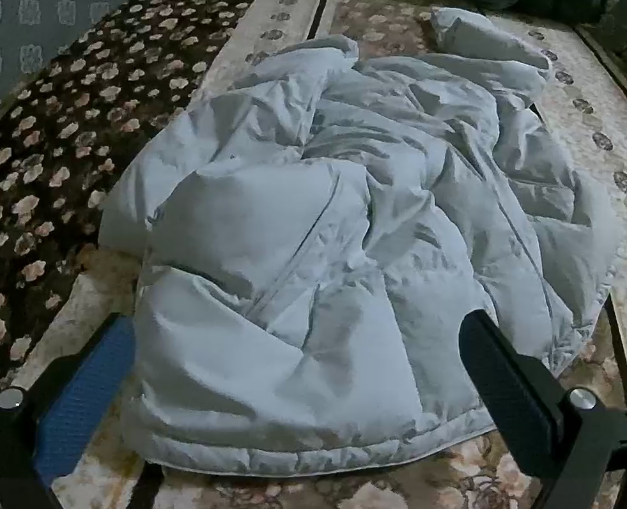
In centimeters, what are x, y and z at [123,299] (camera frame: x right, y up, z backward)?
(-19.9, -5.2, -37.8)

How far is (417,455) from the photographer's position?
24.0 centimetres

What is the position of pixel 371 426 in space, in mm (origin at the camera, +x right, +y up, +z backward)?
(36, -106, -221)

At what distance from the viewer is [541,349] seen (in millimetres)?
286

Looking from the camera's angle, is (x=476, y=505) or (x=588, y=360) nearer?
(x=476, y=505)

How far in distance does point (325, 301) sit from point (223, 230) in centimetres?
8.8

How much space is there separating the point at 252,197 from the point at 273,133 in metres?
0.204

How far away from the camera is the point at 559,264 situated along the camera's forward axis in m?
0.320

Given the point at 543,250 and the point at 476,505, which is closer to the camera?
the point at 476,505

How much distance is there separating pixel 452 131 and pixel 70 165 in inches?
21.56

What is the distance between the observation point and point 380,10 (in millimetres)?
789

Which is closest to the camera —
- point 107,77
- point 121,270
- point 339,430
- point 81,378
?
point 81,378

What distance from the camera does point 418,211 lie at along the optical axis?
0.331 m

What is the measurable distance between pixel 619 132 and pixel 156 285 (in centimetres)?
75.7

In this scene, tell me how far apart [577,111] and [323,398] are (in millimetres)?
677

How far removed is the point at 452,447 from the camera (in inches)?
9.92

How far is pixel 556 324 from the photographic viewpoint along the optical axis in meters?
0.294

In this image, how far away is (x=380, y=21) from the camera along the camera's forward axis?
2.447ft

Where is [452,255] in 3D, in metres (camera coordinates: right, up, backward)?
(0.114, -0.003, -0.309)

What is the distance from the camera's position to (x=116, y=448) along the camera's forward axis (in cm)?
25.8

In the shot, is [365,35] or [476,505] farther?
[365,35]

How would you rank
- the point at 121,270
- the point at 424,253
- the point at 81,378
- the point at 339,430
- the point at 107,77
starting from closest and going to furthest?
the point at 81,378 < the point at 339,430 < the point at 424,253 < the point at 121,270 < the point at 107,77

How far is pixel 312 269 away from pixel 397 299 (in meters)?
0.065
